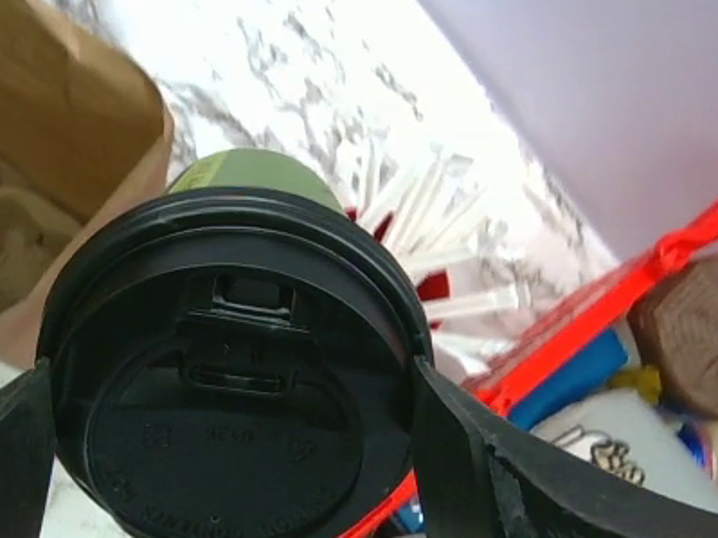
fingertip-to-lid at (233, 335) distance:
2.0 centimeters.
